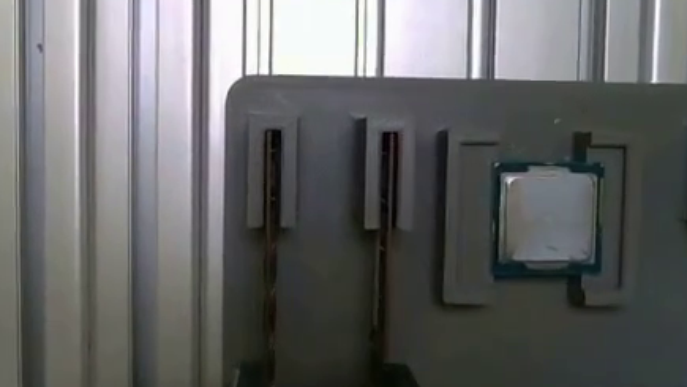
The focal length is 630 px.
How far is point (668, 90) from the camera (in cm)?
21.2
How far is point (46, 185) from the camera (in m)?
0.219
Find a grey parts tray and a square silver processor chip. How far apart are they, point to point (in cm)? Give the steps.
Grey parts tray: at (596, 354), depth: about 21.5 cm
Square silver processor chip: at (547, 220), depth: about 20.1 cm
Gap in the image plane: about 5.3 cm
Depth gap = 21.5 - 20.1 = 1.4 cm
Distance = sqrt(gap in the image plane^2 + depth gap^2) = sqrt(5.3^2 + 1.4^2) = 5.5 cm
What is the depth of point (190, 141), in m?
0.219
